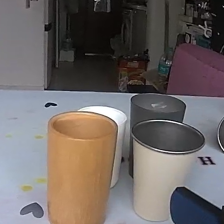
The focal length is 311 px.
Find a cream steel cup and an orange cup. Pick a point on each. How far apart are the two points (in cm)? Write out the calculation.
Cream steel cup: at (164, 173), depth ≈ 28.6 cm
Orange cup: at (79, 172), depth ≈ 27.1 cm
Difference in the image plane ≈ 8.3 cm
Depth difference = 28.6 − 27.1 = 1.5 cm
Distance = √(difference in the image plane² + depth difference²) = √(8.3² + 1.5²) = 8.4 cm
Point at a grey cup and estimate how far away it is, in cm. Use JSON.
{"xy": [155, 113], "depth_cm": 34.5}
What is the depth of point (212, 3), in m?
1.227
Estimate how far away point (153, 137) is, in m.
0.335
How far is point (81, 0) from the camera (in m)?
4.397
